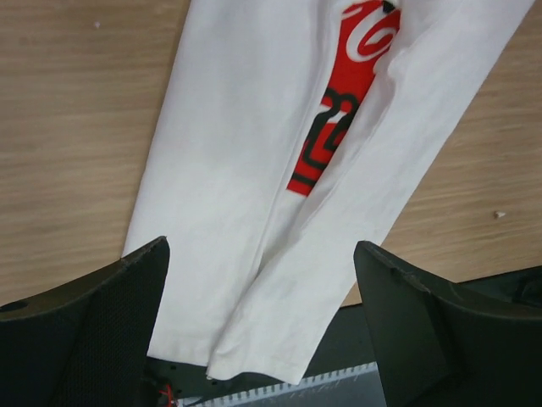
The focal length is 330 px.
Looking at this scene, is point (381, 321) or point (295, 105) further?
point (295, 105)

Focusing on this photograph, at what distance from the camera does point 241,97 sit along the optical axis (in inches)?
10.07

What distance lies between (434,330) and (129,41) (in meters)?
0.243

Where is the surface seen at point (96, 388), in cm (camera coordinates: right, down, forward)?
(-4.5, 4.7, 8.5)

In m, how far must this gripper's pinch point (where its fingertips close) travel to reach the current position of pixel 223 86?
0.151

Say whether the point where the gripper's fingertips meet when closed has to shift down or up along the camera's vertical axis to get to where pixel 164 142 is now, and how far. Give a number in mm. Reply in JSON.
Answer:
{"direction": "up", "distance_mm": 67}

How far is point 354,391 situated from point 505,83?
423 mm

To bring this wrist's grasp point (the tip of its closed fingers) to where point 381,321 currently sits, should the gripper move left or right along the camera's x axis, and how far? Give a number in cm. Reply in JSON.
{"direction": "right", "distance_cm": 4.2}

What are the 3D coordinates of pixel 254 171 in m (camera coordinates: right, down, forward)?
(-0.015, -0.029, 0.285)

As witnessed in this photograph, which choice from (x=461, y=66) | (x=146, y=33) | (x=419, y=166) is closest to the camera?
(x=146, y=33)

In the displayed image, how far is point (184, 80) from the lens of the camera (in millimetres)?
242

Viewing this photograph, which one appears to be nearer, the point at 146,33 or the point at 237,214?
the point at 146,33

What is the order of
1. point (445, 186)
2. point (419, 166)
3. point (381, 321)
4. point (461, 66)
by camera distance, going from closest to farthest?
point (381, 321), point (461, 66), point (419, 166), point (445, 186)

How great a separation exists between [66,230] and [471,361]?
29.3 centimetres

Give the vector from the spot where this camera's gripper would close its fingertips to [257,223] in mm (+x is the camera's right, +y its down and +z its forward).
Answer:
(-9, -2, 160)

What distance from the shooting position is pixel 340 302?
1.230 feet

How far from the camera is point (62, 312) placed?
0.071 metres

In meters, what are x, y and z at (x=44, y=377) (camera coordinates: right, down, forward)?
(-0.045, 0.034, 0.065)

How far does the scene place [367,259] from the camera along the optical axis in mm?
130

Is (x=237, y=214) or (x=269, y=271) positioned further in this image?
(x=269, y=271)

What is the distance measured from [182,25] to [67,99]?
96mm

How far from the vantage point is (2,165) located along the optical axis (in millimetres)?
239

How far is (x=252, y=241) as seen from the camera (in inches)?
12.49

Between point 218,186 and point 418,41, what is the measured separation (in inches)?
7.96

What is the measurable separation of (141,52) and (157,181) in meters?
0.096

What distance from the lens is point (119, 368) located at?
98 millimetres

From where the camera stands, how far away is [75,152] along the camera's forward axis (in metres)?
0.247
